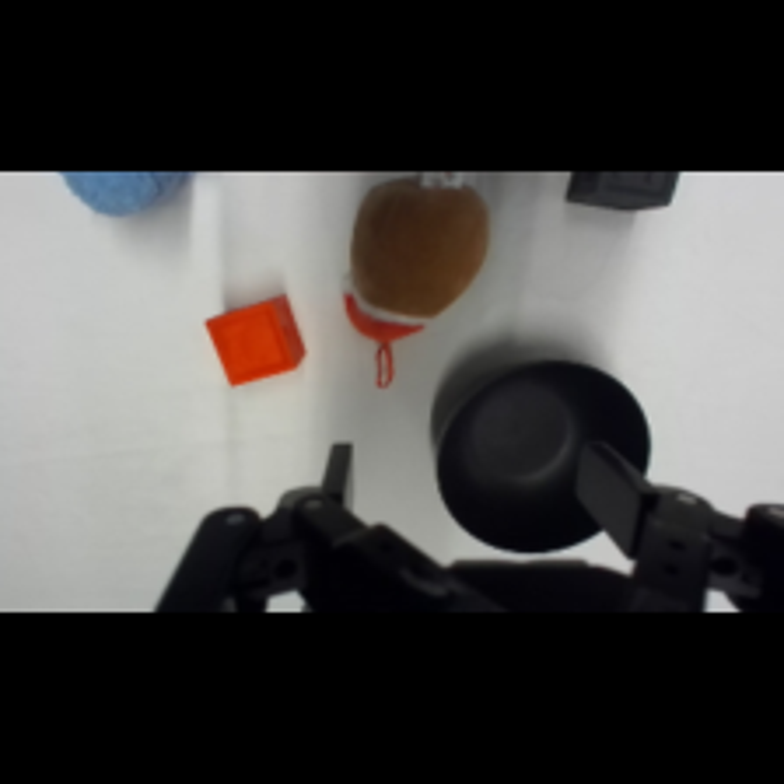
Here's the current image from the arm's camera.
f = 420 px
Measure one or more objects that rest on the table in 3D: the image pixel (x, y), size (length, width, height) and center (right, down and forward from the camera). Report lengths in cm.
- brown plush toy: [418, 243], [15.9, 9.1, 8.3], [0.1, -8.4, 32.4] cm
- orange cube: [260, 341], [6.0, 5.4, 5.2], [-10.5, -4.4, 35.0] cm

